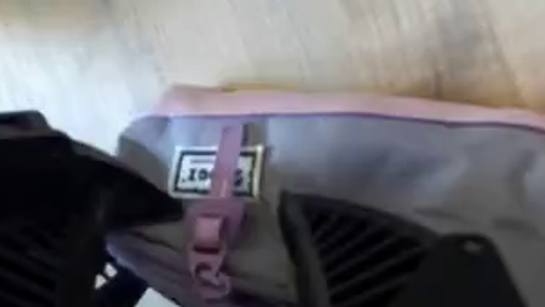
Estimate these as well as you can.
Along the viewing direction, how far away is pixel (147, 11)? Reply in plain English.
Pixel (147, 11) sits about 0.308 m away.
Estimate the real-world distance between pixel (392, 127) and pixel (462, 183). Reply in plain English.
Around 0.028 m.
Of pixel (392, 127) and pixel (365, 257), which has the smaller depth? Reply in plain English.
Closer: pixel (365, 257)
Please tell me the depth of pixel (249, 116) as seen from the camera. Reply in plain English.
About 0.242 m.
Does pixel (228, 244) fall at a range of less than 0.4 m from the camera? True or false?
true
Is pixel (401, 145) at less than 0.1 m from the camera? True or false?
false
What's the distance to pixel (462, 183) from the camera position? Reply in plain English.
That's 0.214 m.
